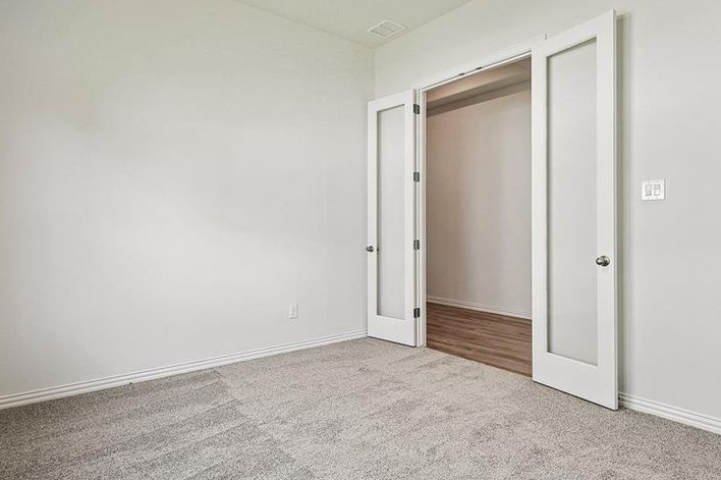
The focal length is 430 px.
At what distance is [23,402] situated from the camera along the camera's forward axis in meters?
2.76

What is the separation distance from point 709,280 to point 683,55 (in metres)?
1.26

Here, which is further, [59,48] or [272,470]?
[59,48]

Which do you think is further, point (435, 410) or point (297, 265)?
point (297, 265)

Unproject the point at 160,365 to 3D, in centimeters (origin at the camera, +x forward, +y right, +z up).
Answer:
(327, -148, -93)

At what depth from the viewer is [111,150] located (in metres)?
3.04

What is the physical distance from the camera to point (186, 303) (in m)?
3.38

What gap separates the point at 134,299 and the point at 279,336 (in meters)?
1.23

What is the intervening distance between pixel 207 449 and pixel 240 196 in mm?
2034

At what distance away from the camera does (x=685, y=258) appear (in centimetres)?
239

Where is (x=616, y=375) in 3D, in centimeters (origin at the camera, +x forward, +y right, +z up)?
(256, 153, -81)

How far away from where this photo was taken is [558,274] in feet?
9.75

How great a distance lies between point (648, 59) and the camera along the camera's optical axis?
2.52 metres

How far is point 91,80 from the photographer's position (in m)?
2.96

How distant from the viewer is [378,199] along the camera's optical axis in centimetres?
440

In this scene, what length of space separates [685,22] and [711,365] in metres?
1.90

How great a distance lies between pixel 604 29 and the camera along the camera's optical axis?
2.59m

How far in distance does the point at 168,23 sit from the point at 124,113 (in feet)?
2.59

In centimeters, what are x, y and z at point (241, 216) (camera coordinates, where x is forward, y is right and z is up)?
(364, -99, 20)

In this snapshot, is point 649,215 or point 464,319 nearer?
point 649,215

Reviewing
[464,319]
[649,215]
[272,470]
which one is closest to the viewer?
[272,470]

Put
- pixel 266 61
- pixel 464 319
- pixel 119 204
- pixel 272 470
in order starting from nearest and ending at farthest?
pixel 272 470, pixel 119 204, pixel 266 61, pixel 464 319

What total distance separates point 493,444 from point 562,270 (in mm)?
1335
